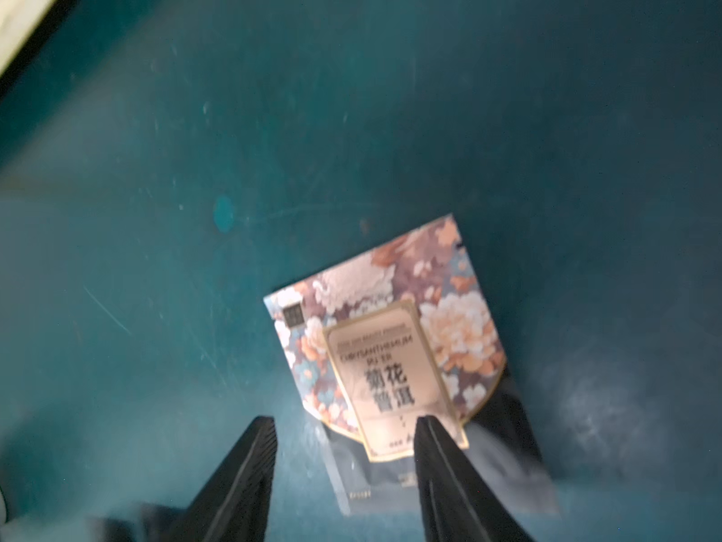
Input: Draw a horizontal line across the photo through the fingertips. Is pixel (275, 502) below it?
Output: yes
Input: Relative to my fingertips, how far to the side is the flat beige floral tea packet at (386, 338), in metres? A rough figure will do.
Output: right: 0.02 m
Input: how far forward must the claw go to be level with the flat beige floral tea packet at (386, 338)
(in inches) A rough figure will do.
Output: 1 in
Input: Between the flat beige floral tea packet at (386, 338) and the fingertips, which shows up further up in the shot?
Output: the flat beige floral tea packet at (386, 338)
